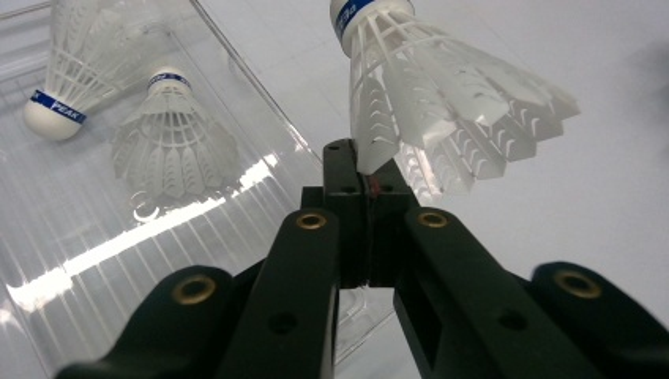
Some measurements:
Prompt: What's the camera depth reading for the spot at pixel [388, 119]?
(A) 99 mm
(B) 67 mm
(C) 148 mm
(D) 45 mm
Response: A

Prompt: What's the camera depth reading for the spot at pixel [327, 202]?
(A) 90 mm
(B) 56 mm
(C) 147 mm
(D) 34 mm
Response: A

Prompt: What's the camera depth reading for the spot at pixel [308, 256]?
(A) 112 mm
(B) 70 mm
Response: B

Prompt: What's the camera depth reading for the spot at pixel [445, 349]?
(A) 119 mm
(B) 63 mm
Response: B

